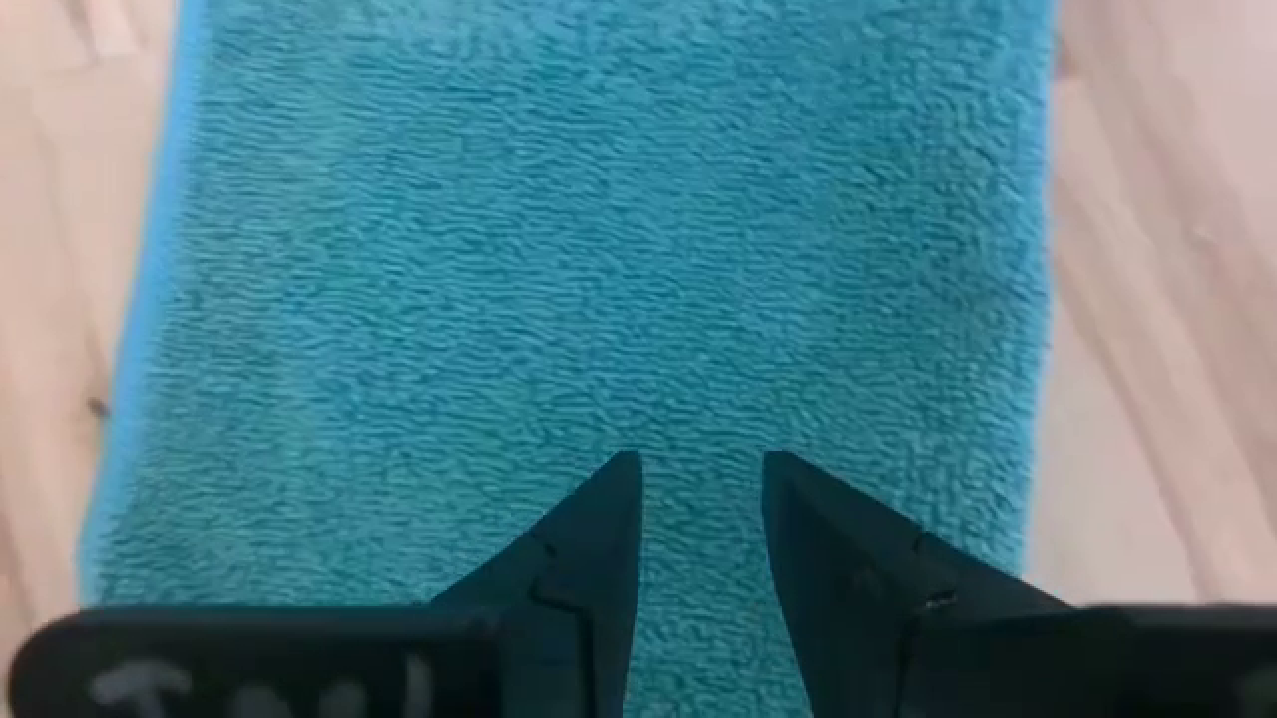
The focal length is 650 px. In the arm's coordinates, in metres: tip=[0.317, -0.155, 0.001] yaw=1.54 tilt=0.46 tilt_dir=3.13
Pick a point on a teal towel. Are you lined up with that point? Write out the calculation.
Teal towel: at (561, 230)
Spot straight below the gripper: (699, 467)
Offset right in the picture ≈ -0.025 m
Offset up in the picture ≈ 0.044 m
Picture right, in the arm's axes = (cos(yaw), sin(yaw)) = (cos(1.54), sin(1.54)) = (0.031, 1.000)
Picture up, in the arm's axes = (-sin(yaw), cos(yaw)) = (-1.000, 0.031)
Move = offset right × picture right + offset up × picture up = -0.025 × (0.031, 1.000) + 0.044 × (-1.000, 0.031) = (-0.045, -0.024) m
Target = tip + move = (0.317, -0.155) + (-0.045, -0.024) = (0.272, -0.179) m
Length of the move = √((-0.045)² + (-0.024)²) = 0.051 m
Lined up (within 0.02 m)? 0.051 ≥ 0.02, so no
